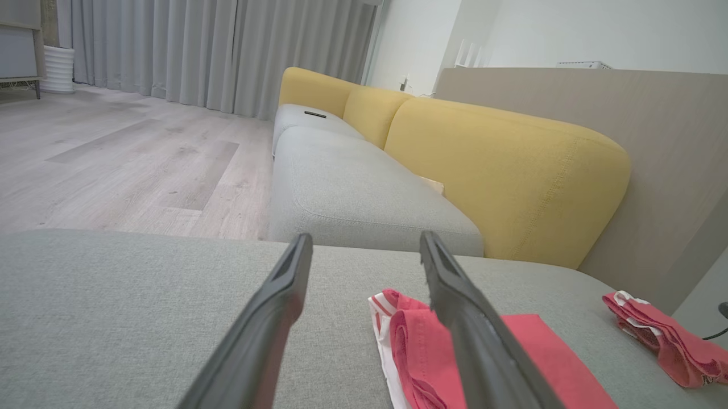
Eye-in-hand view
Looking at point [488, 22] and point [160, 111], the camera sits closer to point [488, 22].
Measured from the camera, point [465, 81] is 1.57m away.
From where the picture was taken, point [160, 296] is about 0.26m away.
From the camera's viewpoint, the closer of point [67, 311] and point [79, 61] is point [67, 311].
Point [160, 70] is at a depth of 2.96m.
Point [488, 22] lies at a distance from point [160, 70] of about 3.30m.
